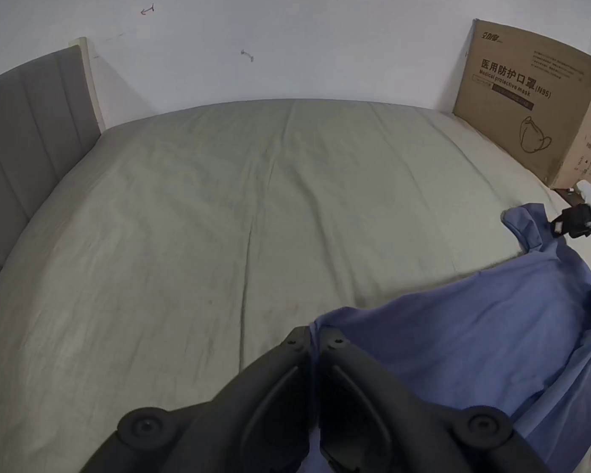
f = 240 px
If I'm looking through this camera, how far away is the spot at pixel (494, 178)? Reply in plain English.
Roughly 454 millimeters from the viewpoint.
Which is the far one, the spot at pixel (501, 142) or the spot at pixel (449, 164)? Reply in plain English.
The spot at pixel (501, 142) is further away.
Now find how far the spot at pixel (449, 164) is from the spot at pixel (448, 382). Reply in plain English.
Around 492 millimeters, point to point.
